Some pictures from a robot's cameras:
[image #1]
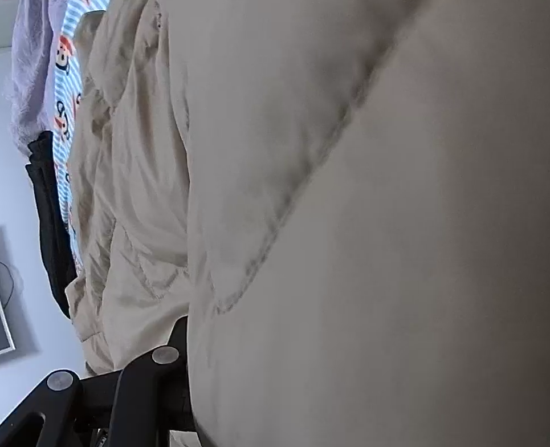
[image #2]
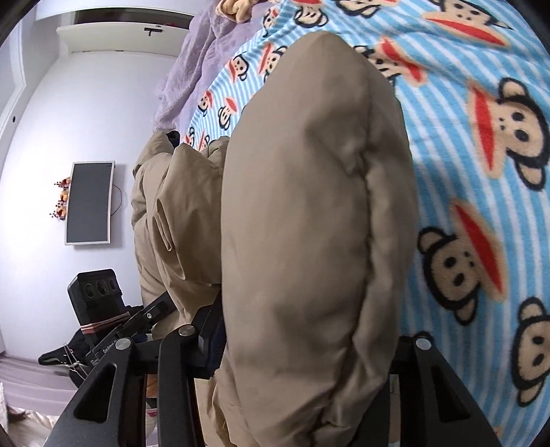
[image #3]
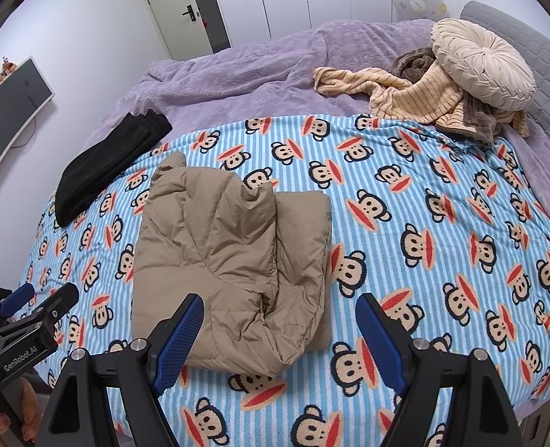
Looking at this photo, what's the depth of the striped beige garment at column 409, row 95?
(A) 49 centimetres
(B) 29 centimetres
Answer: A
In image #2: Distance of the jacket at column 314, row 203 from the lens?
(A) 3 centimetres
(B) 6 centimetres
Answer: B
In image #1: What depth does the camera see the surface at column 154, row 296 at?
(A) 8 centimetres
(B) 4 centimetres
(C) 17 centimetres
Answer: C
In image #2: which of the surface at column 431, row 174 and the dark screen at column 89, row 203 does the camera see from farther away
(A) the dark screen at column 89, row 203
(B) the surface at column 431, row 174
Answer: A
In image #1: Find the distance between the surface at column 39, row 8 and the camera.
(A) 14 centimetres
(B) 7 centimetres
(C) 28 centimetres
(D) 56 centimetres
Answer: D
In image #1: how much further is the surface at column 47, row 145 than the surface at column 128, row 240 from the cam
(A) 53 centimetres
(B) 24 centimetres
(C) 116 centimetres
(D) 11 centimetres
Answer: A
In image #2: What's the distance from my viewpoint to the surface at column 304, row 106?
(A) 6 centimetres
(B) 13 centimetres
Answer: A
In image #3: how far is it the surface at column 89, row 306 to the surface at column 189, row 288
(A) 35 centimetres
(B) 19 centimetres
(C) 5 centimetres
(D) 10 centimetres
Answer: A
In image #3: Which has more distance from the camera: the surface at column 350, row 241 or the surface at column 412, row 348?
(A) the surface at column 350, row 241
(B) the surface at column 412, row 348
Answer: A
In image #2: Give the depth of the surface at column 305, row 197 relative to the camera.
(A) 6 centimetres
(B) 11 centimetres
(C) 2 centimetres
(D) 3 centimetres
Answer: A
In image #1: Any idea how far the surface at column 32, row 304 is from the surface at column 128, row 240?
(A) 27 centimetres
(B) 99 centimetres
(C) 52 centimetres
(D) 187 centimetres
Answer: D
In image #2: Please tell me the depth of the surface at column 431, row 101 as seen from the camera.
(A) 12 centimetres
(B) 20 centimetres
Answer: A
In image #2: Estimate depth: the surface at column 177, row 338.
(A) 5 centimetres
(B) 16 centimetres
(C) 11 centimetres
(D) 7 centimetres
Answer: D
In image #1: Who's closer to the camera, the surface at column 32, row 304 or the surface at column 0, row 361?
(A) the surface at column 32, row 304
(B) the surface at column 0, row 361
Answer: B
